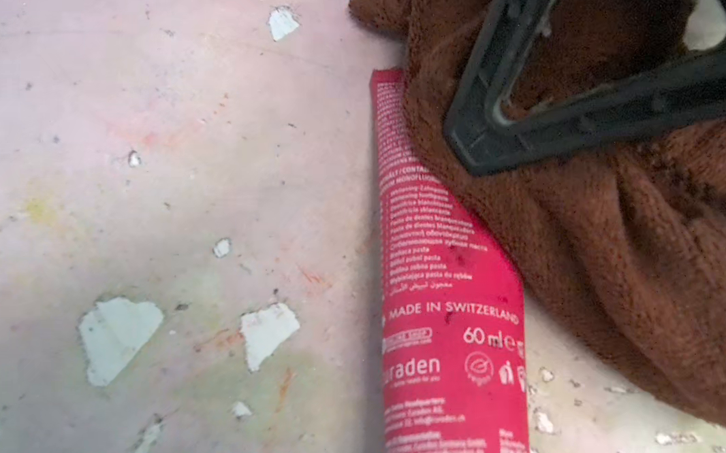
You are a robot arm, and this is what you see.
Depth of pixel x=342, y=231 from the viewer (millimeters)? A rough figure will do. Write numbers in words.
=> one hundred twenty-eight millimetres
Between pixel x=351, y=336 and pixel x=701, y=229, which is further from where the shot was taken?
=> pixel x=351, y=336
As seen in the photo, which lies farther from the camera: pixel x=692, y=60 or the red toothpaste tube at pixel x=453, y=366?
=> the red toothpaste tube at pixel x=453, y=366
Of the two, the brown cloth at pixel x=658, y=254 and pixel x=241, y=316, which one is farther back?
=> pixel x=241, y=316
